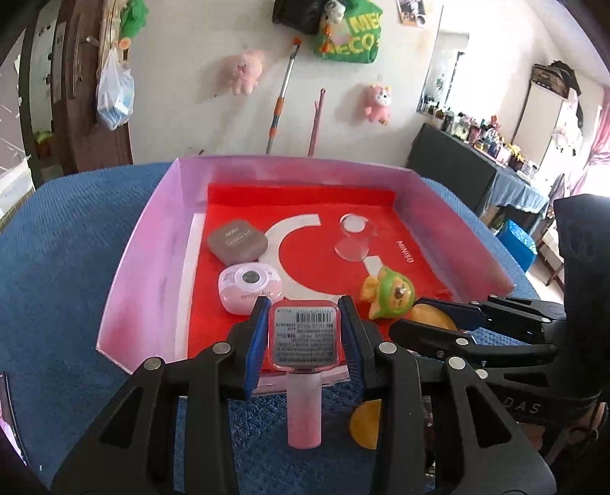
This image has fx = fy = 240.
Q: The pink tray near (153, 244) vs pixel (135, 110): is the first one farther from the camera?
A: no
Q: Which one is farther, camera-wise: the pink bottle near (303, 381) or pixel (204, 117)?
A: pixel (204, 117)
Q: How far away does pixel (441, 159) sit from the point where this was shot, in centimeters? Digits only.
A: 118.7
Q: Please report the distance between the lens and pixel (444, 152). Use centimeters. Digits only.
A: 116.0
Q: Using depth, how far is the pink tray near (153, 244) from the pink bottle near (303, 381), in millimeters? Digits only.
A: 157
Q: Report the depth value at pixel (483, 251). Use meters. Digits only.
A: 0.193
